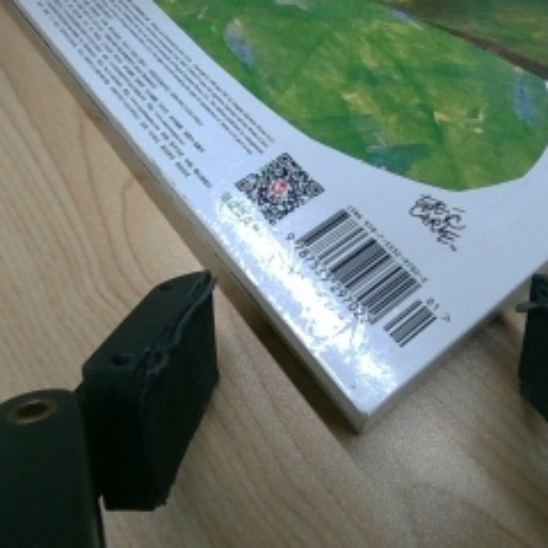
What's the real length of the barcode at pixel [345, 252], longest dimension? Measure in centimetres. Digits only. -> 2.3
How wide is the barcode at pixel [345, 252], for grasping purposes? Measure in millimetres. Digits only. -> 13
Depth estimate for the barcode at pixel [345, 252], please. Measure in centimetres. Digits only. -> 10.4
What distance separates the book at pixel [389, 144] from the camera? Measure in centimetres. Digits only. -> 11.6
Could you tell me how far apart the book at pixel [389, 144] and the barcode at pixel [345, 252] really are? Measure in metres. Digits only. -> 0.030
